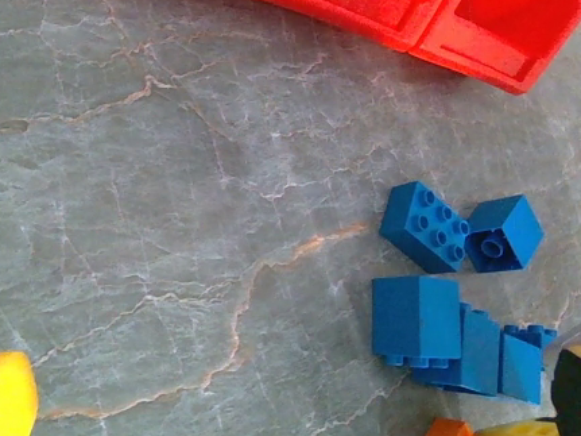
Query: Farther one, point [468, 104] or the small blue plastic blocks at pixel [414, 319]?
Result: It would be point [468, 104].
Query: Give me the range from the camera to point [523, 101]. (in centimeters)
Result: About 42.3 cm from the camera.
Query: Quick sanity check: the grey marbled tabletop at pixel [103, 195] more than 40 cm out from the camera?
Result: Nope
